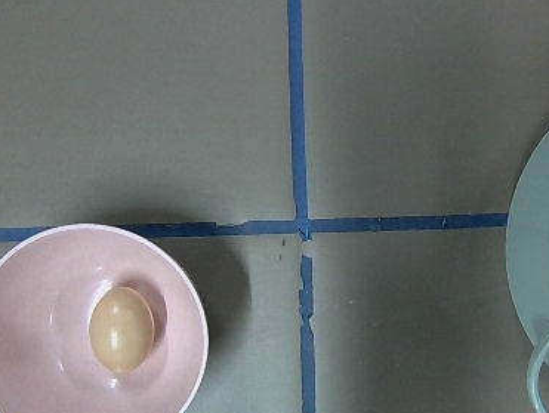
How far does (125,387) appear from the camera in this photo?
0.50 m

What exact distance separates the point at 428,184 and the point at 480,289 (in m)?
0.09

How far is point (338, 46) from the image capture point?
1.629ft

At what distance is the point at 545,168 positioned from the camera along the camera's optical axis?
16.66 inches

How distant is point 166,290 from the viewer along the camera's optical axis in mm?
491

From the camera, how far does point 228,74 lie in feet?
1.65

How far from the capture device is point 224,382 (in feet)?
1.67

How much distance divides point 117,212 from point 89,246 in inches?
1.49

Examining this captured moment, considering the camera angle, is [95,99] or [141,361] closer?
[141,361]

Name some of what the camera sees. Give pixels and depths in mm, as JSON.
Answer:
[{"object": "egg", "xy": [120, 329], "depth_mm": 476}, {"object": "pot", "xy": [545, 219], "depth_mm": 392}]

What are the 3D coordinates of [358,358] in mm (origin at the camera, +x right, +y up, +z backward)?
(62, -113, -499)

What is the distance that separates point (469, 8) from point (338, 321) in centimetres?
24.8

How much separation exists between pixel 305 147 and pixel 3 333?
0.24 meters

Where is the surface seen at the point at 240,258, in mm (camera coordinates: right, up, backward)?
(-24, -38, -506)

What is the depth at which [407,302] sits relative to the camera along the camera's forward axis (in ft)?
1.62

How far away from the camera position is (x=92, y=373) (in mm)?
508
